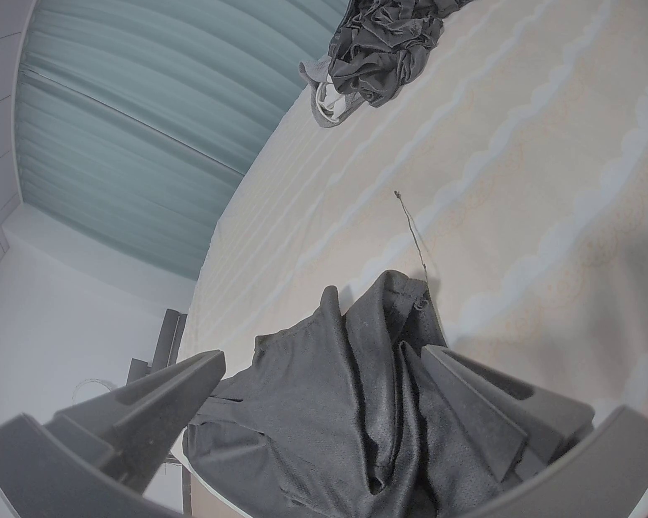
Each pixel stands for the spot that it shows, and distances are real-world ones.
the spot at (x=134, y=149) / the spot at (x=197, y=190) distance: 0.63 m
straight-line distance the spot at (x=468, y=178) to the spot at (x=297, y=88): 1.53 m
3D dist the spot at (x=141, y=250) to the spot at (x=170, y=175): 1.12 m
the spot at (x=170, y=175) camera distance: 1.46 m
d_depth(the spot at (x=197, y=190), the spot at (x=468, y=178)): 1.49 m
